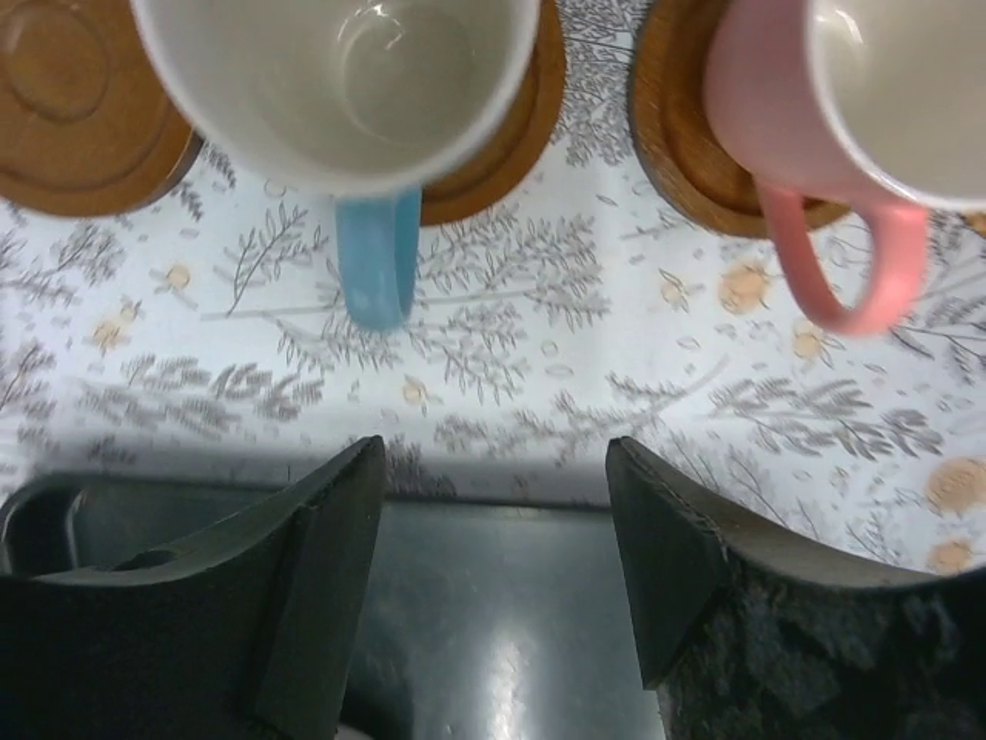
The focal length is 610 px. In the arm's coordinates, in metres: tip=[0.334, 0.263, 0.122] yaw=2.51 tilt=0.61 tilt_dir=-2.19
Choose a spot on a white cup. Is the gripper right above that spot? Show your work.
White cup: pixel (355, 100)
Where the gripper would land: (502, 353)
Offset right in the image ~ -0.053 m
Offset up in the image ~ 0.098 m
Image right, in the arm's axes = (cos(yaw), sin(yaw)) = (cos(2.51), sin(2.51)) = (-0.807, 0.590)
Image up, in the arm's axes = (-sin(yaw), cos(yaw)) = (-0.590, -0.807)
Move = offset right * image right + offset up * image up = -0.053 * (-0.807, 0.590) + 0.098 * (-0.590, -0.807) = (-0.015, -0.110) m
New position = tip + move = (0.334, 0.263) + (-0.015, -0.110) = (0.319, 0.153) m
Length of the move = sqrt((-0.015)**2 + (-0.110)**2) = 0.111 m
Lined up (within 0.02 m)? 0.111 >= 0.02, so no
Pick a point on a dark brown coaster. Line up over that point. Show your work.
Dark brown coaster: pixel (467, 191)
Where the gripper would land: (502, 353)
Offset right in the image ~ -0.013 m
Offset up in the image ~ 0.065 m
Image right, in the arm's axes = (cos(yaw), sin(yaw)) = (cos(2.51), sin(2.51)) = (-0.807, 0.590)
Image up, in the arm's axes = (-sin(yaw), cos(yaw)) = (-0.590, -0.807)
Move = offset right * image right + offset up * image up = -0.013 * (-0.807, 0.590) + 0.065 * (-0.590, -0.807) = (-0.028, -0.060) m
New position = tip + move = (0.334, 0.263) + (-0.028, -0.060) = (0.306, 0.203) m
Length of the move = sqrt((-0.028)**2 + (-0.060)**2) = 0.066 m
Lined up before moving (within 0.02 m)? 0.066 >= 0.02, so no
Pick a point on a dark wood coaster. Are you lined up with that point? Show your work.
Dark wood coaster: pixel (97, 142)
Where the gripper would land: (502, 353)
Offset right in the image ~ -0.151 m
Offset up in the image ~ 0.084 m
Image right, in the arm's axes = (cos(yaw), sin(yaw)) = (cos(2.51), sin(2.51)) = (-0.807, 0.590)
Image up, in the arm's axes = (-sin(yaw), cos(yaw)) = (-0.590, -0.807)
Move = offset right * image right + offset up * image up = -0.151 * (-0.807, 0.590) + 0.084 * (-0.590, -0.807) = (0.072, -0.157) m
New position = tip + move = (0.334, 0.263) + (0.072, -0.157) = (0.406, 0.106) m
Length of the move = sqrt(0.072**2 + (-0.157)**2) = 0.173 m
Lined up (within 0.02 m)? 0.173 >= 0.02, so no
